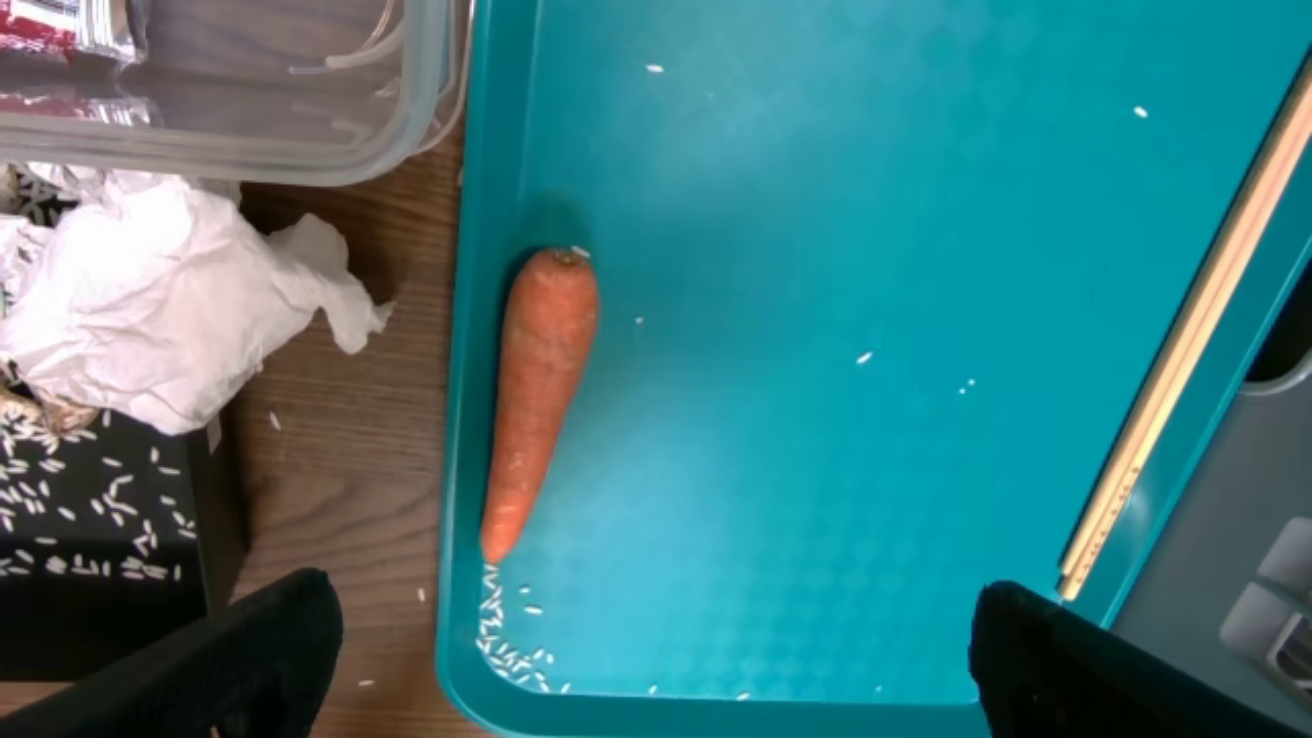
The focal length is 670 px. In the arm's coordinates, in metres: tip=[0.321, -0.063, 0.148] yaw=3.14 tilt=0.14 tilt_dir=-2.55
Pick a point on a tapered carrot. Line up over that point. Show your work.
Tapered carrot: at (554, 306)
Spot straight below the gripper: (605, 306)
Gap right in the image ≈ -0.017 m
Gap up in the image ≈ 0.008 m
Image right, in the arm's axes = (cos(yaw), sin(yaw)) = (cos(3.14), sin(3.14)) = (-1.000, 0.002)
Image up, in the arm's axes = (-sin(yaw), cos(yaw)) = (-0.002, -1.000)
Move = gap right × image right + gap up × image up = -0.017 × (-1.000, 0.002) + 0.008 × (-0.002, -1.000) = (0.017, -0.008) m
New position = tip + move = (0.321, -0.063) + (0.017, -0.008) = (0.338, -0.071) m
Distance to move = √(0.017² + (-0.008)²) = 0.019 m
Lined up before the move (within 0.02 m)? 0.019 < 0.02, so yes
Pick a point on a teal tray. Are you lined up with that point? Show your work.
Teal tray: at (890, 195)
Spot straight below the gripper: (605, 306)
Gap right in the image ≈ 0.100 m
Gap up in the image ≈ 0.038 m
Image right, in the arm's axes = (cos(yaw), sin(yaw)) = (cos(3.14), sin(3.14)) = (-1.000, 0.002)
Image up, in the arm's axes = (-sin(yaw), cos(yaw)) = (-0.002, -1.000)
Move = gap right × image right + gap up × image up = 0.100 × (-1.000, 0.002) + 0.038 × (-0.002, -1.000) = (-0.100, -0.038) m
New position = tip + move = (0.321, -0.063) + (-0.100, -0.038) = (0.221, -0.101) m
Distance to move = √((-0.100)² + (-0.038)²) = 0.107 m
Lined up (within 0.02 m)? 0.107 ≥ 0.02, so no
